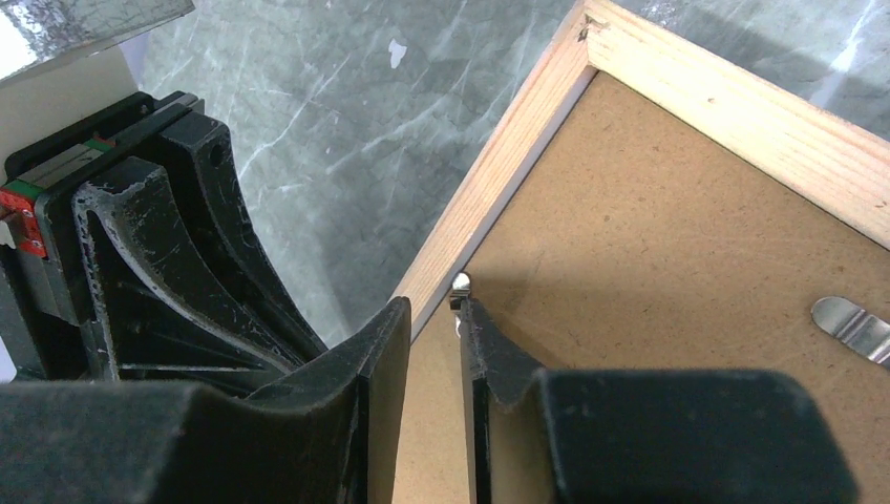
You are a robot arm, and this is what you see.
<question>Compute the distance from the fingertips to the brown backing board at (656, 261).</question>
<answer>The gap is 6.8 cm.</answer>
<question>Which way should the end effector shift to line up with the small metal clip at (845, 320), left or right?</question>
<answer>The answer is right.</answer>
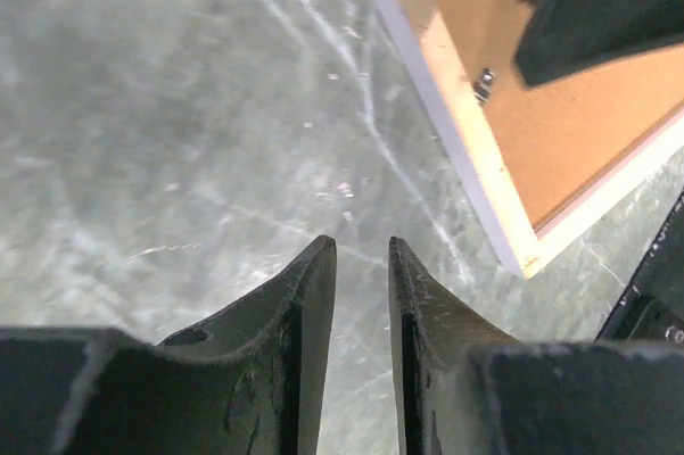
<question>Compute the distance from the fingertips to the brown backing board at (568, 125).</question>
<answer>The gap is 15.9 cm.</answer>
